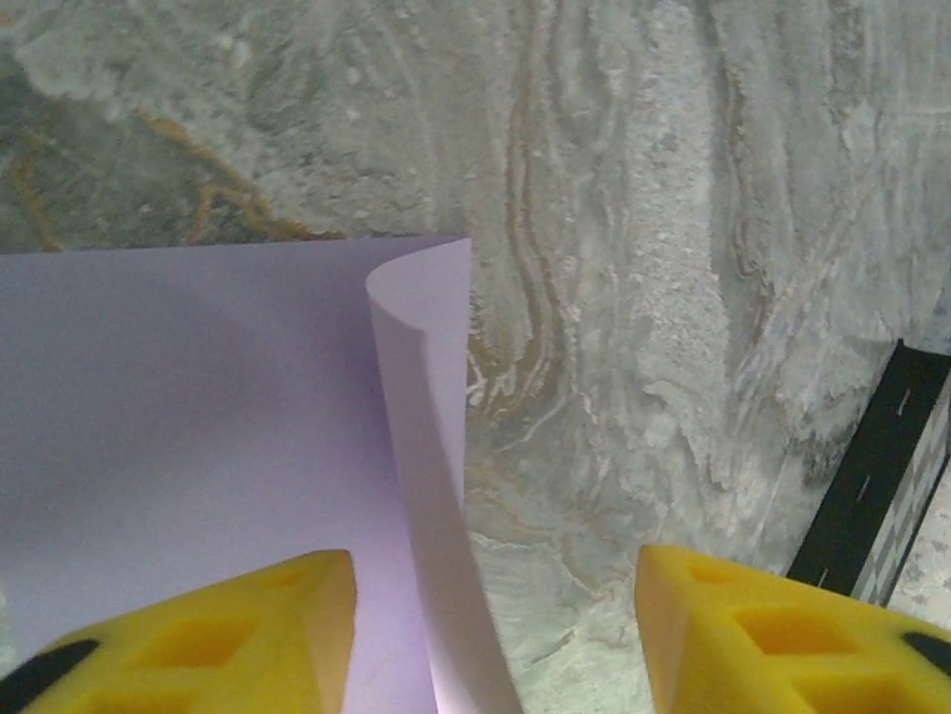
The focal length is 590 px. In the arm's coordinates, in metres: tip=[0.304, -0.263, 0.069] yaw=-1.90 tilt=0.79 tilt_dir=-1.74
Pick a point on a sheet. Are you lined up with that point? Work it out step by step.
Sheet: at (180, 415)
Going straight down, the gripper lands at: (330, 468)
Error right in the picture ≈ -0.027 m
Error up in the picture ≈ 0.021 m
Picture right, in the arm's axes = (cos(yaw), sin(yaw)) = (cos(-1.90), sin(-1.90)) = (-0.323, -0.946)
Picture up, in the arm's axes = (-sin(yaw), cos(yaw)) = (0.946, -0.323)
Move = error right × picture right + error up × picture up = -0.027 × (-0.323, -0.946) + 0.021 × (0.946, -0.323) = (0.029, 0.019) m
Goal = tip + move = (0.304, -0.263) + (0.029, 0.019) = (0.333, -0.244) m
Distance to move = √(0.029² + 0.019²) = 0.035 m
Lined up (within 0.02 m)? 0.035 ≥ 0.02, so no
